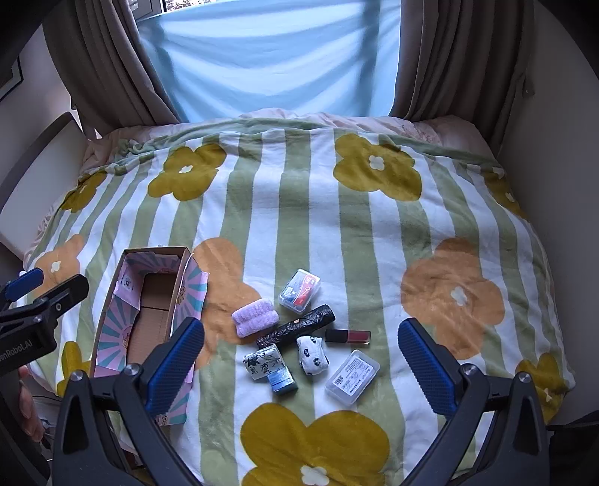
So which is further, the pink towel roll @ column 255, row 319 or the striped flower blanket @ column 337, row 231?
the striped flower blanket
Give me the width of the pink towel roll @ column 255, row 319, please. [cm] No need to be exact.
5 centimetres
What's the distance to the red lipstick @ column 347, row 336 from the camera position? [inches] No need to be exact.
15 inches
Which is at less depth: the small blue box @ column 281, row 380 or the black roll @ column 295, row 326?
the small blue box
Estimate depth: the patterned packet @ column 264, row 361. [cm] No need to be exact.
35 centimetres
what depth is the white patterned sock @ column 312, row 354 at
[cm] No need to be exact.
35 centimetres
